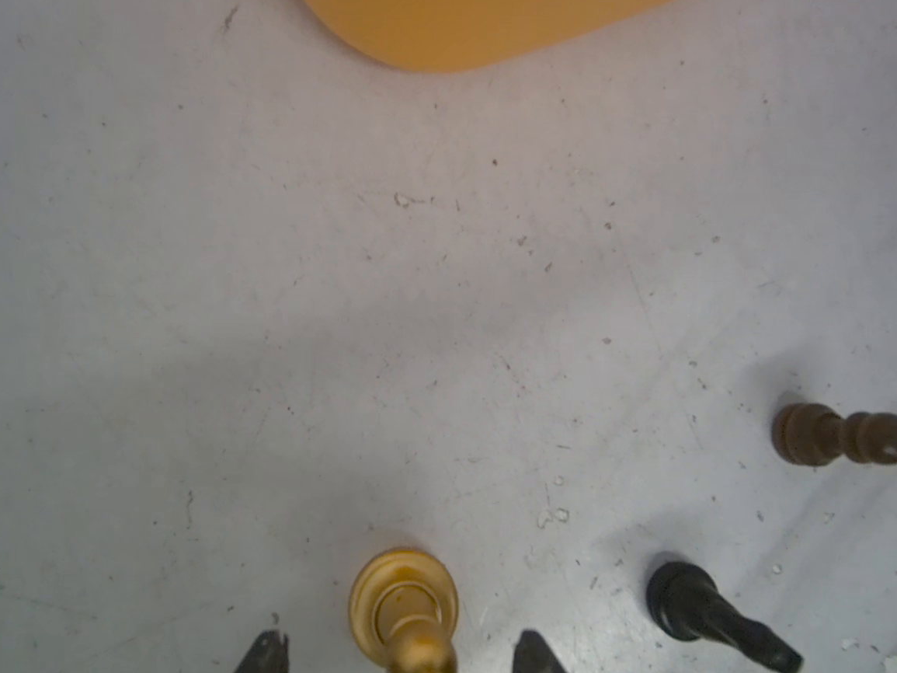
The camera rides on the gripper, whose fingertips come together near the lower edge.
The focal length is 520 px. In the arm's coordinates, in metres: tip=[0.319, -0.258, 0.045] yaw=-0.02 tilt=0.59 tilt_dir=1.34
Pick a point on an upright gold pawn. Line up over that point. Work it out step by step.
Upright gold pawn: at (404, 606)
Spot straight below the gripper: (389, 655)
Error right in the image ~ 0.005 m
Error up in the image ~ 0.003 m
Image right, in the arm's axes = (cos(yaw), sin(yaw)) = (cos(-0.02), sin(-0.02)) = (1.000, -0.020)
Image up, in the arm's axes = (-sin(yaw), cos(yaw)) = (0.020, 1.000)
Move = error right * image right + error up * image up = 0.005 * (1.000, -0.020) + 0.003 * (0.020, 1.000) = (0.005, 0.003) m
Goal = tip + move = (0.319, -0.258) + (0.005, 0.003) = (0.324, -0.255) m
Length of the move = sqrt(0.005**2 + 0.003**2) = 0.006 m
Lined up before moving (within 0.02 m)? 0.006 < 0.02, so yes
